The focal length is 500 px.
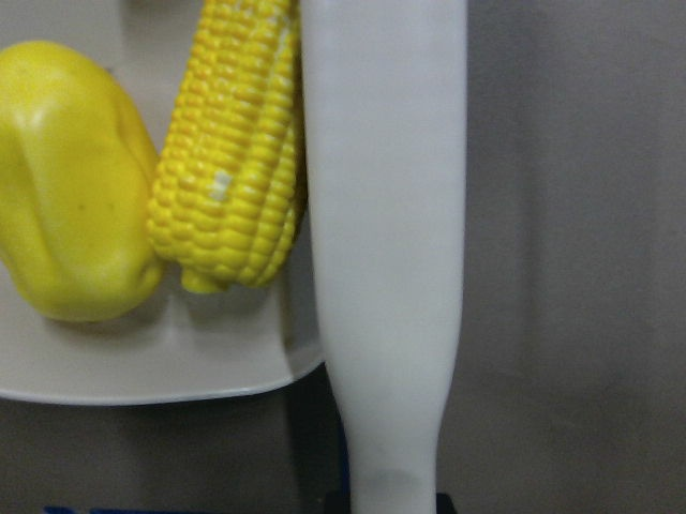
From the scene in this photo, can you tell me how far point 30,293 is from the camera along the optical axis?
17.0 centimetres

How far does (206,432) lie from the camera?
0.764ft

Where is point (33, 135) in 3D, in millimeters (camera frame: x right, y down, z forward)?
(-95, -37, 150)

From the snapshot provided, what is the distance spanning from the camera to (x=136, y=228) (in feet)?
0.545

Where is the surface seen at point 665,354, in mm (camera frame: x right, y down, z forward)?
(134, 42, 206)

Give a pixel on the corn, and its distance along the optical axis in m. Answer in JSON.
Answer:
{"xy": [230, 161], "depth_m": 0.146}

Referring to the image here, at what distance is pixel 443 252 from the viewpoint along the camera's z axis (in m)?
0.111

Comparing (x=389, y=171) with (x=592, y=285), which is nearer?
(x=389, y=171)

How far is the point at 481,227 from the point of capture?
20.1 cm

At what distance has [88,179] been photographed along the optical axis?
159 mm

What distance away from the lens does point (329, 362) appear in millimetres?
123

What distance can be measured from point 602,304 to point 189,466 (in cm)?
20.1

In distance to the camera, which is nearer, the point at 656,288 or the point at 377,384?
the point at 377,384

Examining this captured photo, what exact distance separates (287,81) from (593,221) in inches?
5.21

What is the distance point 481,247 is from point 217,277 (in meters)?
0.107

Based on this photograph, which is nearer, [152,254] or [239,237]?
[239,237]

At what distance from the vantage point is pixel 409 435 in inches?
4.68

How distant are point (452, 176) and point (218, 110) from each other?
0.074 meters
